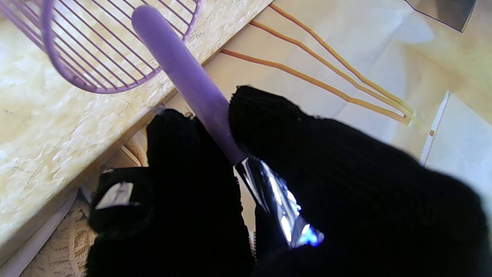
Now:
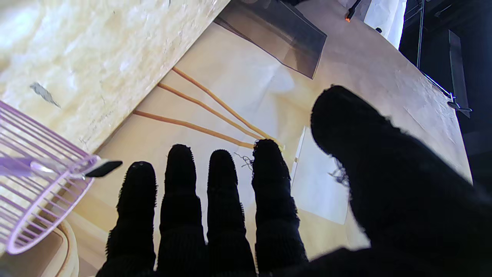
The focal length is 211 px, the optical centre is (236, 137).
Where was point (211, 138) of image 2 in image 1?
[311, 87]
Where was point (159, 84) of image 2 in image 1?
[252, 22]
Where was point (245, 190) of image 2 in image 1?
hidden
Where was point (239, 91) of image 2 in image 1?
[352, 36]
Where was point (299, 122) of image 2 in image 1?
[439, 83]
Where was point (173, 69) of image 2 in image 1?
[270, 6]
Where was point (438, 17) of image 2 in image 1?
out of view
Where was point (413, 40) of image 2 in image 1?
out of view
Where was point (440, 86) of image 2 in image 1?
out of view
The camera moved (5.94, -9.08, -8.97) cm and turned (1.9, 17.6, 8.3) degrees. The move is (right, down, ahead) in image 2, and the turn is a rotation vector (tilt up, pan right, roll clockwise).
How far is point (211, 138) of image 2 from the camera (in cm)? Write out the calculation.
Same point in image 1: (311, 87)
Lens distortion: small
Without the rotation = (311, 87) rotated by (-1.9, -17.6, -8.3) degrees = (236, 92)
Parallax in y = 92 - 138 = -46 px
Pixels from centre = 92 - 137 = -45 px
Depth = (focal length × move down - pixels from centre × move ahead) / parallax = (211 × (-9.08) - (-45) × (-8.97)) / (-46) = (-1915.88 - 403.65) / (-46) = -2319.53 / (-46) = 50.4 cm
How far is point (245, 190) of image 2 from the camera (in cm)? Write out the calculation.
Same point in image 1: hidden, so can't triangulate
Depth by eye ≈ 46.6 cm
